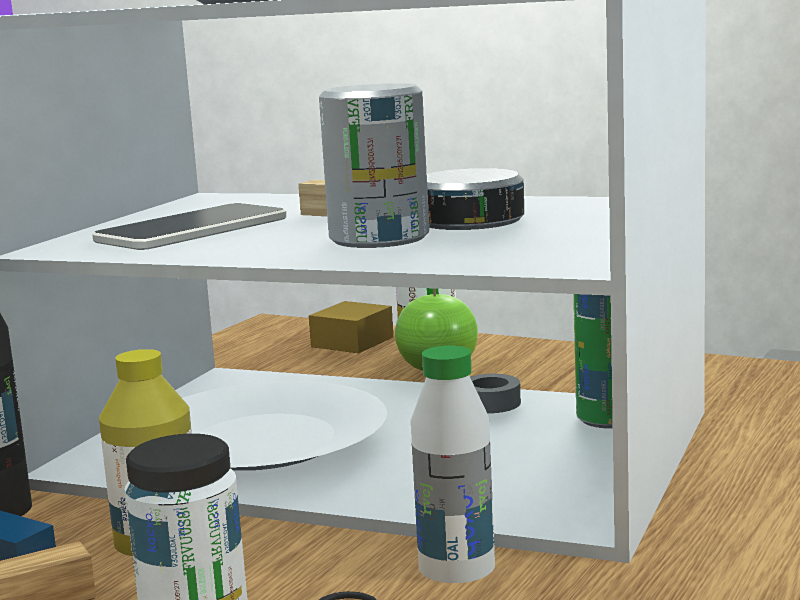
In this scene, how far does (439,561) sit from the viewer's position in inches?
30.50

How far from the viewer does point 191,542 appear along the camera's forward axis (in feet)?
2.315

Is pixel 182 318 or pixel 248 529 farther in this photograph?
pixel 182 318

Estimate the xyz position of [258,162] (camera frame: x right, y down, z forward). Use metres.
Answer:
(-0.369, -0.359, 3.253)

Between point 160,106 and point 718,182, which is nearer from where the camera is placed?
point 160,106

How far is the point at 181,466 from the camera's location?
699 millimetres

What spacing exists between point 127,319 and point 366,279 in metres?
0.354

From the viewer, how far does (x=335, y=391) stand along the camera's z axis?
3.546 feet

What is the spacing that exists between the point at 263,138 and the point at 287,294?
422mm

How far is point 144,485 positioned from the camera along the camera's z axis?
703 millimetres

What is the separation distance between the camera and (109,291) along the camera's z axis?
1.064 meters

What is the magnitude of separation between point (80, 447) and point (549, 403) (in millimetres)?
395

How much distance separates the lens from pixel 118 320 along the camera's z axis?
42.43 inches

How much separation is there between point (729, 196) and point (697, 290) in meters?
2.688

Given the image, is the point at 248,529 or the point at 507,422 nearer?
the point at 248,529

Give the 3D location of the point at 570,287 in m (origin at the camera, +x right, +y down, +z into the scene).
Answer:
(0.104, -0.008, 0.759)

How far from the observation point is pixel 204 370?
1.212 m
